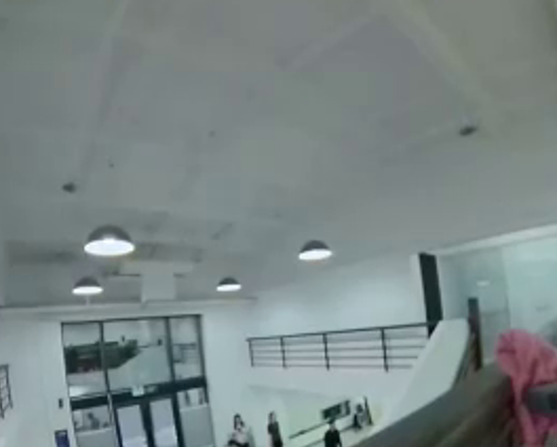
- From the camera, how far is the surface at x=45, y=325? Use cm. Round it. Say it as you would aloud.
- Five hundred fifty-one centimetres
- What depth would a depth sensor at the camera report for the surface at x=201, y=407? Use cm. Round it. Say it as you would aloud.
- Seven hundred three centimetres
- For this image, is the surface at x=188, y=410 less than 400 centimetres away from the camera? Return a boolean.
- False
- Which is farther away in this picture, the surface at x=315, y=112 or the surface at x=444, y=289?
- The surface at x=444, y=289
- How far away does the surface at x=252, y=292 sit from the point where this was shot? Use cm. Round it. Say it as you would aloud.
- Eight hundred six centimetres
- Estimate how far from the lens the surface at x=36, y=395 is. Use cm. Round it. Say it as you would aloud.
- Four hundred eighty-six centimetres
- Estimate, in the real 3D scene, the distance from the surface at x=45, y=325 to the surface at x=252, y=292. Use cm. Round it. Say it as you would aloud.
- Four hundred eighty-one centimetres
